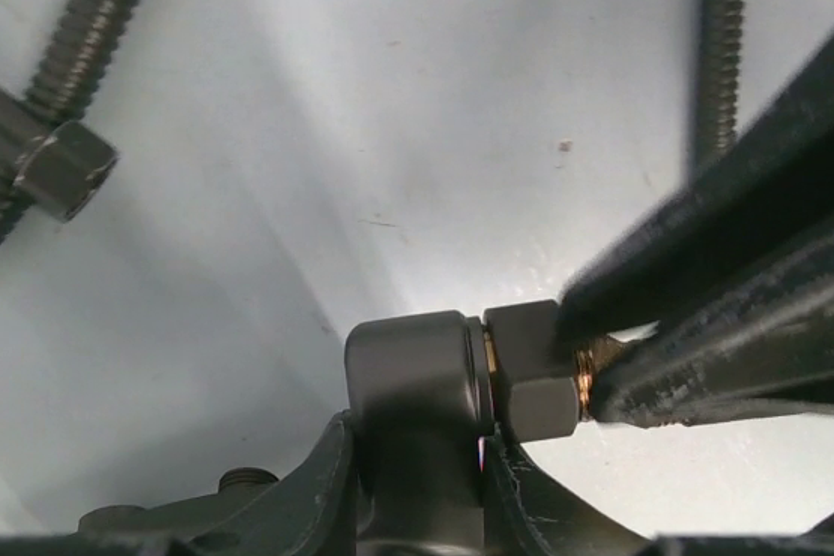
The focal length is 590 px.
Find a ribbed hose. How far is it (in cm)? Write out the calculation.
Position in the image: (725, 51)
Edges: (698, 75), (738, 77)
Size in the image = √((738 − 698)² + (77 − 75)²) = 40 px
Real size ≈ 1.4 cm
Depth = focal length × real size ÷ size in the image = 590 × 1.4 ÷ 40 = 20.6 cm
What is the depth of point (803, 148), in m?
0.084
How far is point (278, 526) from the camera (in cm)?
8.1
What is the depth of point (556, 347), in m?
0.118
